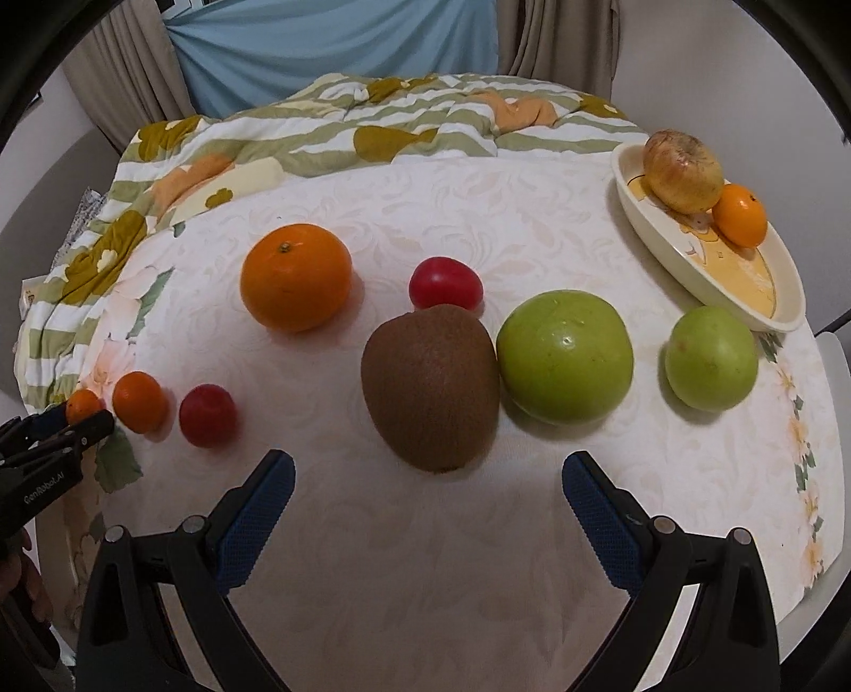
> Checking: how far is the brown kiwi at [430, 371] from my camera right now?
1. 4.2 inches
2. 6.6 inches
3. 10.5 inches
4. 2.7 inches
1. 4.2 inches
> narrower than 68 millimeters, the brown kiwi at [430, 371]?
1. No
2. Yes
2. Yes
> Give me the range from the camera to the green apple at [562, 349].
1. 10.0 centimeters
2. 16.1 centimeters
1. 10.0 centimeters
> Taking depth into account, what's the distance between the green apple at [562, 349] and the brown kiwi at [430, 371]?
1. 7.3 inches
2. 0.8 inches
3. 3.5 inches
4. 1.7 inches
4. 1.7 inches
